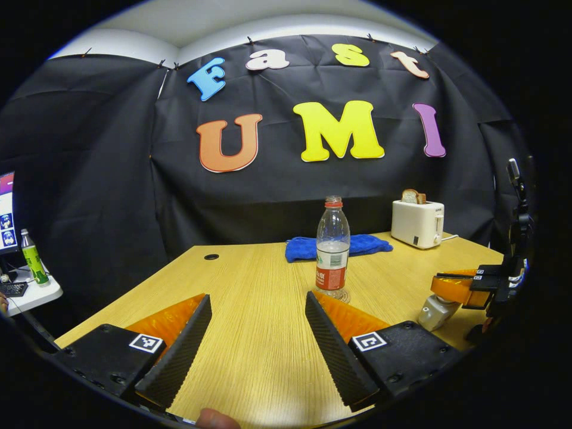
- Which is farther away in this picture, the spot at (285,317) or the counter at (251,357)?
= spot at (285,317)
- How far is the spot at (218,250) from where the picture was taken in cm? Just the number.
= 64.6
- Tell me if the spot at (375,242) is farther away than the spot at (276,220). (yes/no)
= no
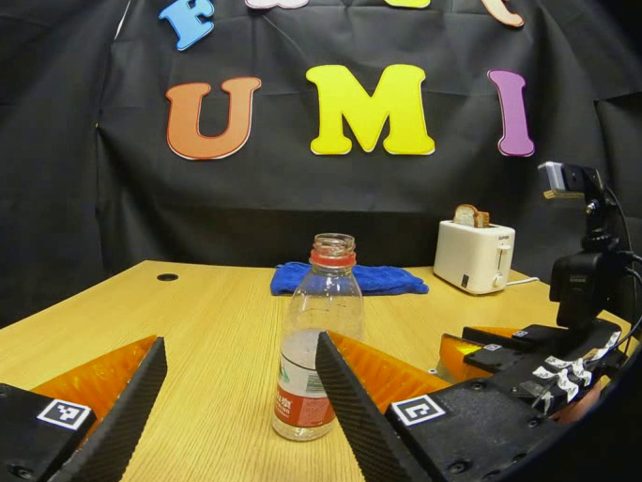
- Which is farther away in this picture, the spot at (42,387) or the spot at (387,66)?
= spot at (387,66)
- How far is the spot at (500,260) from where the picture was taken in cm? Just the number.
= 53.9
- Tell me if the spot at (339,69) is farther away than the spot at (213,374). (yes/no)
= yes
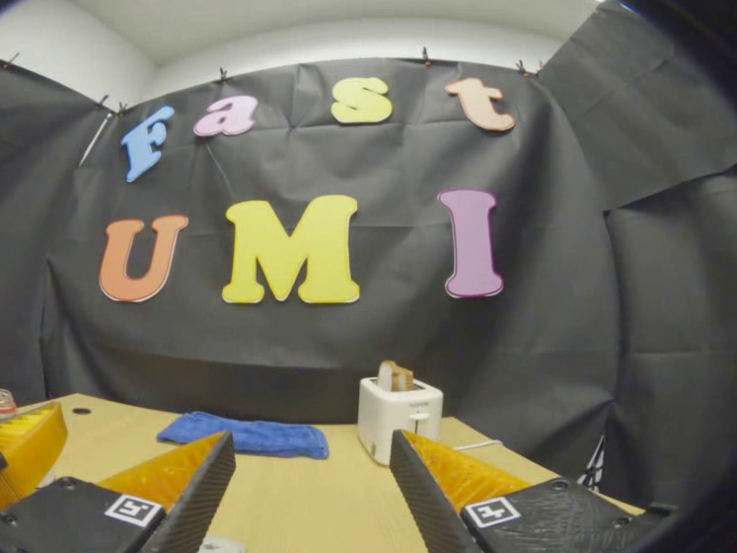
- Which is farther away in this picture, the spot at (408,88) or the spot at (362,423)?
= spot at (408,88)
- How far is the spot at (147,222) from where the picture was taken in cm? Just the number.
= 79.2
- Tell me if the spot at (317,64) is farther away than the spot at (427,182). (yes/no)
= yes
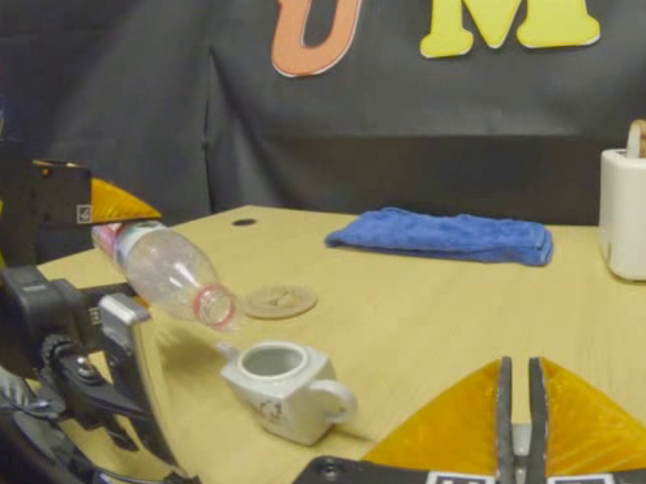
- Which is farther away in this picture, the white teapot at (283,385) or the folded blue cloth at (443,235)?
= folded blue cloth
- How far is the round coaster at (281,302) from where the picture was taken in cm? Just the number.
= 50.1
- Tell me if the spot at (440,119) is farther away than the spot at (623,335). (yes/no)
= yes
